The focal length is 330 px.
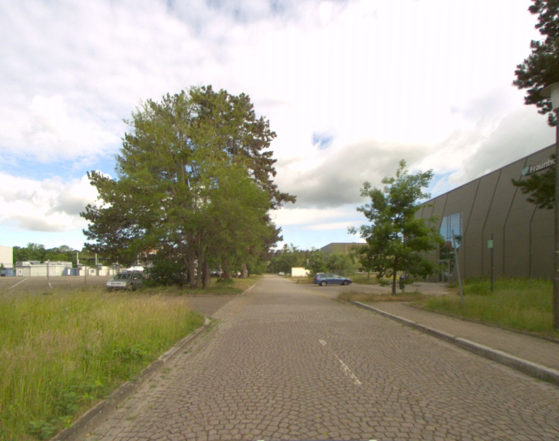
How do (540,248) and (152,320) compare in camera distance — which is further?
(540,248)

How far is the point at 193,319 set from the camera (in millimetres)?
9258

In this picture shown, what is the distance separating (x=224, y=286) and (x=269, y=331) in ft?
57.3

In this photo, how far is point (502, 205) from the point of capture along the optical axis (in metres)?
29.2

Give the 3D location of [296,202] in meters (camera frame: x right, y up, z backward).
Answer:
(1.63, 1.67, -35.94)

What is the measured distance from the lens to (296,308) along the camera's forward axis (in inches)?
566

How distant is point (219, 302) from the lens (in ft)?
56.4

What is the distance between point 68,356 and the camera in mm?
3915

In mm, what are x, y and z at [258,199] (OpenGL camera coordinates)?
(-1368, 1153, -20435)

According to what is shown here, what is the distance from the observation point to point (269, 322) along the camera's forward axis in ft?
33.9

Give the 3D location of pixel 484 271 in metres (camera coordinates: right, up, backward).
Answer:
(18.29, -4.70, -30.64)

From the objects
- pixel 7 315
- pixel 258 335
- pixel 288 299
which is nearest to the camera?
pixel 7 315

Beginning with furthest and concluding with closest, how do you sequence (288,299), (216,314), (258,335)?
(288,299) → (216,314) → (258,335)

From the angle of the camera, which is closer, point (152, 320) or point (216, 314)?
point (152, 320)

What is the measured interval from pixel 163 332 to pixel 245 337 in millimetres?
2110

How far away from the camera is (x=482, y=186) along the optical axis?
32299mm

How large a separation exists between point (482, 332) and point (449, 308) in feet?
10.7

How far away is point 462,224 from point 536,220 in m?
9.55

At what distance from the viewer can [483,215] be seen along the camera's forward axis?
103 feet

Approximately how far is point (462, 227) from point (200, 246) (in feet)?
87.1

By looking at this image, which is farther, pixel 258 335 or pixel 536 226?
pixel 536 226

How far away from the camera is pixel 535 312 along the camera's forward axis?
9.89 metres

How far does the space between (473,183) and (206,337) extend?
32608 millimetres
